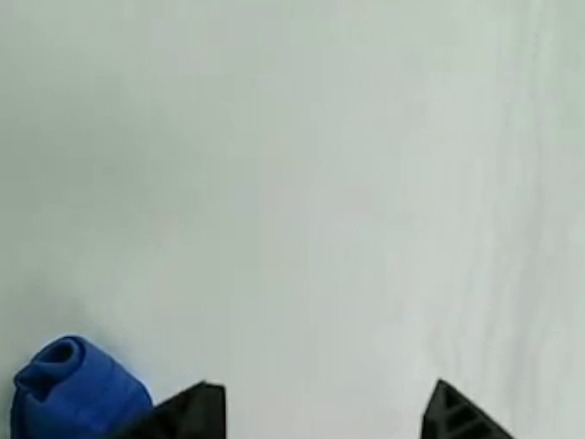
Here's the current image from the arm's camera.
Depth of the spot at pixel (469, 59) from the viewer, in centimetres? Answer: Approx. 22.5 cm.
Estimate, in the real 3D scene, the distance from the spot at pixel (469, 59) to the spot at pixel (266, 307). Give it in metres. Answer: Approx. 0.089 m.
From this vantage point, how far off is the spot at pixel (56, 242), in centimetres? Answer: Approx. 23.6 cm.
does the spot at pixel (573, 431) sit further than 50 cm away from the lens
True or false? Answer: False.
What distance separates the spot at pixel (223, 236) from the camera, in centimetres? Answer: Approx. 23.0 cm.
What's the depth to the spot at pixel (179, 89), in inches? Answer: Approx. 9.2 in.
